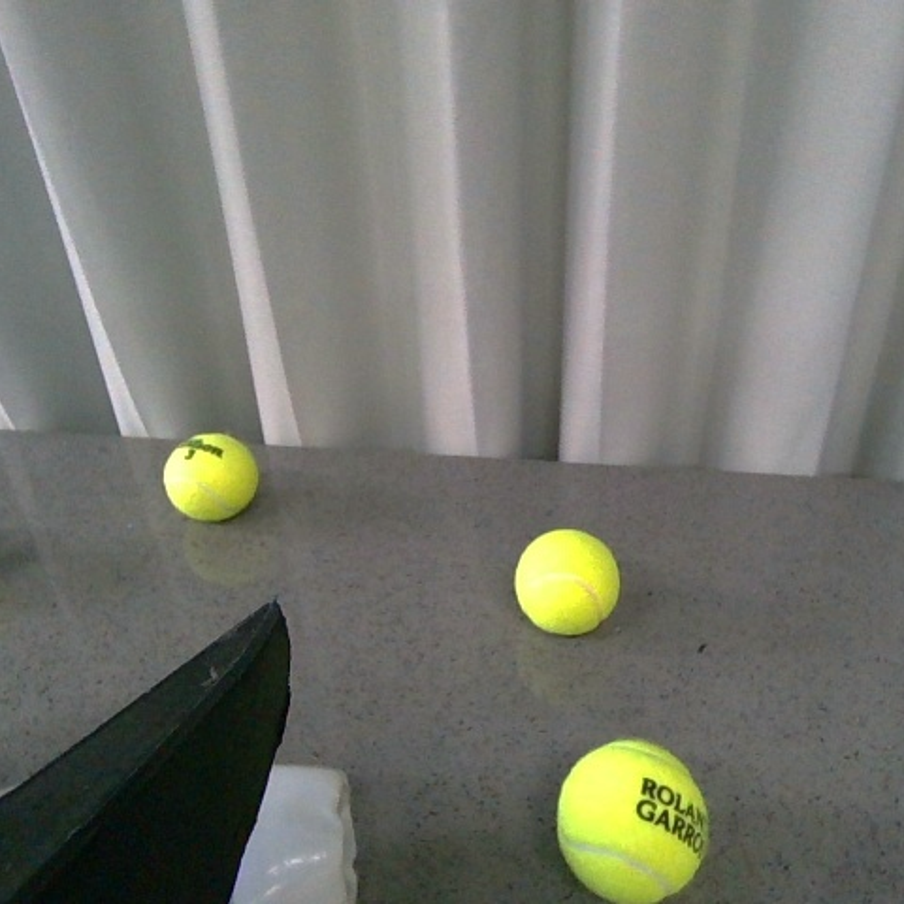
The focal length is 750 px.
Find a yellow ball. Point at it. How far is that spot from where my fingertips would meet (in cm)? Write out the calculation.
Where the fingertips would meet: at (587, 629), depth ≈ 10.0 cm
Yellow ball: at (633, 827), depth ≈ 31.6 cm
Ahead = object depth - fingertip depth = 31.6 - 10.0 = 21.6 cm
Right of the fingertips ≈ 3.7 cm
Down from the fingertips ≈ 13.3 cm
Straight-line distance = √(ahead² + right² + down²) = √(21.6² + 3.7² + 13.3²) = 25.6 cm
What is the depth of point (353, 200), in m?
0.609
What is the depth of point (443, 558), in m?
0.570
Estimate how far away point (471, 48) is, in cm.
51.4
